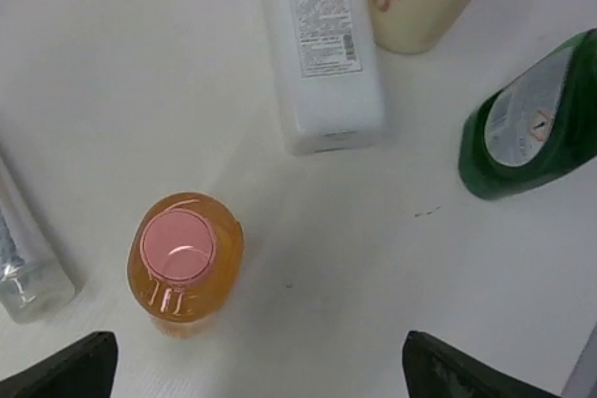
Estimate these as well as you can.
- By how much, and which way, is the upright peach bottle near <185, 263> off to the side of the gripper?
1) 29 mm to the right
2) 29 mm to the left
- 2) 29 mm to the left
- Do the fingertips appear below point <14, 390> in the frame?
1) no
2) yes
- 1) no
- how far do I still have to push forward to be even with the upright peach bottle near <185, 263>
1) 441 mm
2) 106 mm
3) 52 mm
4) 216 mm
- 3) 52 mm
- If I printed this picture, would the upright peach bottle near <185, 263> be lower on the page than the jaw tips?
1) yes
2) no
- 2) no
